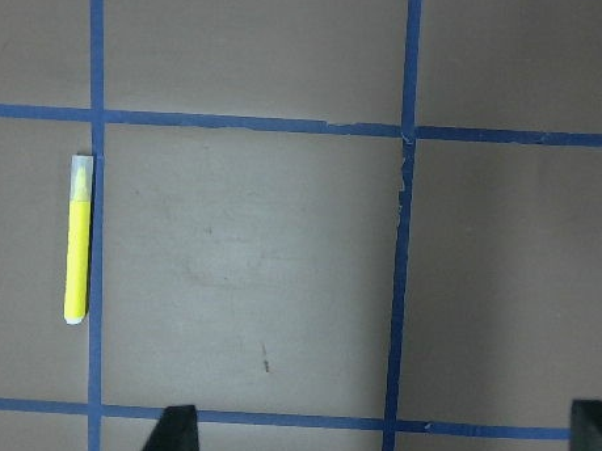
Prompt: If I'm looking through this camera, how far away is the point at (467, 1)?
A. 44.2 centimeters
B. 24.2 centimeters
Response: A. 44.2 centimeters

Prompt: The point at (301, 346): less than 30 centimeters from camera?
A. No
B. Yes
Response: A. No

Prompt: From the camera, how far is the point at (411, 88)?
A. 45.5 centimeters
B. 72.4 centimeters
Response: A. 45.5 centimeters

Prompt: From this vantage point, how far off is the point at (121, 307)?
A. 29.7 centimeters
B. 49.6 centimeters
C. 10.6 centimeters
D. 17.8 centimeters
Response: B. 49.6 centimeters

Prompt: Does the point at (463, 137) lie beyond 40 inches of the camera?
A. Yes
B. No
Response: B. No

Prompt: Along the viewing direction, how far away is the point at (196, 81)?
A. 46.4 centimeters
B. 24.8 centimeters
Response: A. 46.4 centimeters

